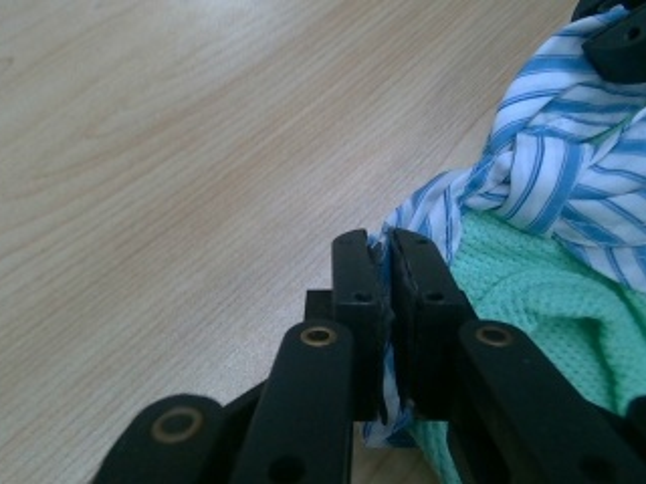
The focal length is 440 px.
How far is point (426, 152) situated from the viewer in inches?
5.94

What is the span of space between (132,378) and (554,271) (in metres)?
0.12

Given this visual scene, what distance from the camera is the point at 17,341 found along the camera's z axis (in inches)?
5.00

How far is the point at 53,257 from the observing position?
5.37 inches

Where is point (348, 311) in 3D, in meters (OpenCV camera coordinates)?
(0.004, 0.012, 0.076)

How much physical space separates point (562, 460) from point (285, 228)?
0.10 metres

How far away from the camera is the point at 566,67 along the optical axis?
115 millimetres

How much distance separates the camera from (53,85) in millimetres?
160

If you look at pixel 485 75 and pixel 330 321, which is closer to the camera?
pixel 330 321

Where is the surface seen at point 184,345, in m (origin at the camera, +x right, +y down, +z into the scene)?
(-0.040, 0.030, 0.127)

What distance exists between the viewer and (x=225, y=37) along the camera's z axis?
16.9cm

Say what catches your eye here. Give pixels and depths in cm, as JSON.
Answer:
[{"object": "green knit", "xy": [612, 333], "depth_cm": 9.8}]

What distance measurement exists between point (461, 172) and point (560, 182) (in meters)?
0.03

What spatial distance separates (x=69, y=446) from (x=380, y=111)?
0.14 metres

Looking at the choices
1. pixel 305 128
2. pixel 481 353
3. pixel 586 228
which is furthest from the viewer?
pixel 305 128

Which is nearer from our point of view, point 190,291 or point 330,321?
point 330,321

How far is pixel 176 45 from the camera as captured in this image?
16.7 cm

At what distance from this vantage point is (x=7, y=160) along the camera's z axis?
148 millimetres
